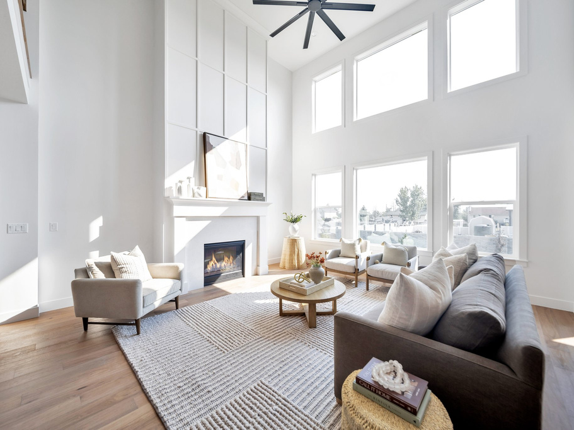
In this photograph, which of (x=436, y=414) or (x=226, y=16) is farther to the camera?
(x=226, y=16)

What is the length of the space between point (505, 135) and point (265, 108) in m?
4.05

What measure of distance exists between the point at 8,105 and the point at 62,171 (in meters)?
0.81

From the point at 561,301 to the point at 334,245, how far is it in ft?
11.3

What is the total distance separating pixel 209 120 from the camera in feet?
14.0

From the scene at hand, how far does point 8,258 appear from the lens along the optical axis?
2770 millimetres

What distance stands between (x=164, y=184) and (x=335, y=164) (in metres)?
3.45

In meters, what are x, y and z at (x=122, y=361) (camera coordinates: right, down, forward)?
(-1.38, 1.23, 2.10)

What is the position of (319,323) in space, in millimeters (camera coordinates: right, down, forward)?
(359, 1204, 2776)

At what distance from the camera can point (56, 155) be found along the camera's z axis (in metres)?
3.14

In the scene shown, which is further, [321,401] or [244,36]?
[244,36]

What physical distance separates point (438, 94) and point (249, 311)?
445cm

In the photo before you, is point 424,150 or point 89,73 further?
point 424,150

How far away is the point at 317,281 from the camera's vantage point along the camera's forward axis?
9.09 ft

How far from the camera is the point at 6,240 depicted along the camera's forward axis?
2.76 meters

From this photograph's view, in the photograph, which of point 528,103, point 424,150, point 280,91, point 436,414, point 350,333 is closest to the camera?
point 436,414

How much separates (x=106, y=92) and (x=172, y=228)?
2149 mm

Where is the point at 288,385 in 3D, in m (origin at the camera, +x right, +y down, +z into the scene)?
(0.01, 1.21, 1.78)

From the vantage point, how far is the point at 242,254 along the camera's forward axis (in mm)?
4757

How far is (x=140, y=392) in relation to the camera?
1738 millimetres

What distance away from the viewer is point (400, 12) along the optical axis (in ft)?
14.9

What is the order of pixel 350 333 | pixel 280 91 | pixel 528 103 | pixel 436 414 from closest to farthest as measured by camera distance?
pixel 436 414 < pixel 350 333 < pixel 528 103 < pixel 280 91

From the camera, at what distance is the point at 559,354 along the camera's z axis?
2.16 meters
